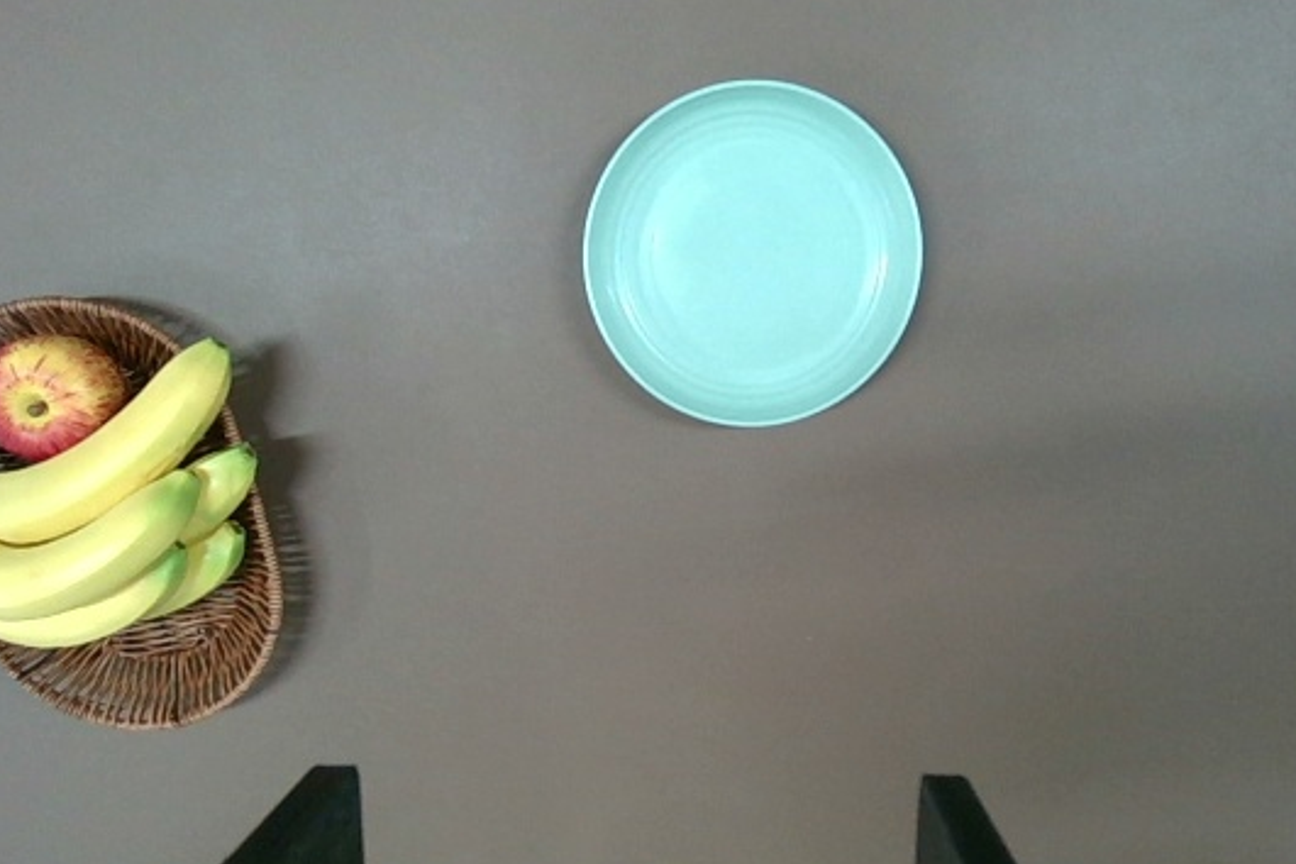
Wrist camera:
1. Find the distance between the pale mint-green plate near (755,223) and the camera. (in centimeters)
~56.9 centimeters
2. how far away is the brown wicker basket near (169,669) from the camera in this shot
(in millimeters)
~621 millimeters
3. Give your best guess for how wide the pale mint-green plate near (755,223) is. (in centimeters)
~19.8 centimeters
